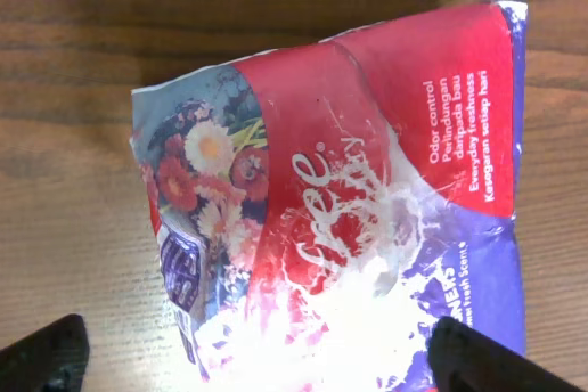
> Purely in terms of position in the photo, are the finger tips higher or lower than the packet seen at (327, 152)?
lower
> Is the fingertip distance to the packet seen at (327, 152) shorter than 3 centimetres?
no
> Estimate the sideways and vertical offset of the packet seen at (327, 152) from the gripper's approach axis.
right: 2.0 centimetres, up: 4.2 centimetres
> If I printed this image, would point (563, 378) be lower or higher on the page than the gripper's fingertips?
lower
